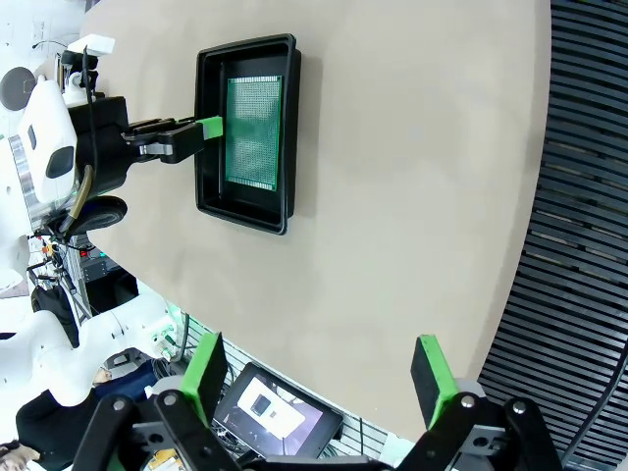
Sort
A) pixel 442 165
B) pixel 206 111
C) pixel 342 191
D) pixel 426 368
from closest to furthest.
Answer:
pixel 426 368
pixel 442 165
pixel 342 191
pixel 206 111

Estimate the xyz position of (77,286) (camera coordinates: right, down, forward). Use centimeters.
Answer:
(-131.7, 23.1, 164.5)

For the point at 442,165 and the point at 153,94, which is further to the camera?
the point at 153,94

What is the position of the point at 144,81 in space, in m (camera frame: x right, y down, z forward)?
(-0.265, -0.256, 0.468)

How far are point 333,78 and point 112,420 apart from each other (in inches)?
11.79

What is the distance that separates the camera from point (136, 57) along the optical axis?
0.469 m

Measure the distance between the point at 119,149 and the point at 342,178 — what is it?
0.203 metres

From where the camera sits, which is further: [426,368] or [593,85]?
[593,85]

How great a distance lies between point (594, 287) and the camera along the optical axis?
0.189 metres

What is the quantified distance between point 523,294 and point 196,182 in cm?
35.4

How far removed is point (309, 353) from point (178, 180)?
29.8 cm

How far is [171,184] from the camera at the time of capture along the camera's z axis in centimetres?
48.6

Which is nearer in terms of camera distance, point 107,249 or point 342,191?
point 342,191

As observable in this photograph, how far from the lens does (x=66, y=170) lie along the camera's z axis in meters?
0.213

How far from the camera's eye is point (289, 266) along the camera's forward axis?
38.3 centimetres

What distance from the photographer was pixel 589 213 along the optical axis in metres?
0.181

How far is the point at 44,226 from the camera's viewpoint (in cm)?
23.5

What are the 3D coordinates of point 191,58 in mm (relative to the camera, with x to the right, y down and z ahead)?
(-156, -241, 391)

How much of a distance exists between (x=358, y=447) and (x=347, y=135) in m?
0.581

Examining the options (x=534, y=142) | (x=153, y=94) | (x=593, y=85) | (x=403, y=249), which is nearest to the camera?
(x=593, y=85)

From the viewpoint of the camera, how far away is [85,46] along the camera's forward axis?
203 millimetres

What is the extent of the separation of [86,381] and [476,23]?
3.088 ft

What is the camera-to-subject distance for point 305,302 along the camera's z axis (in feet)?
1.257
